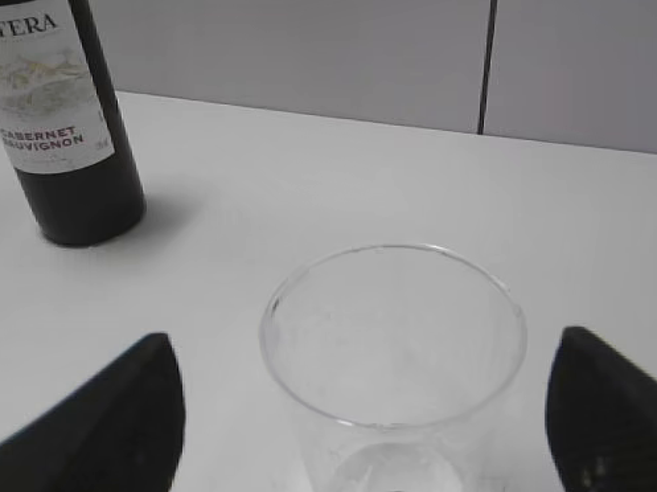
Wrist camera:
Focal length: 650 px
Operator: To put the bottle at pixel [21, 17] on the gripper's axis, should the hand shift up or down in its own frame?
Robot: up
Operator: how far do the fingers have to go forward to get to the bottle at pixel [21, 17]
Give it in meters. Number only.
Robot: 0.202
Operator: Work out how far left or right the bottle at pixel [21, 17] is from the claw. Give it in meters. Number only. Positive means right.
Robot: -0.146
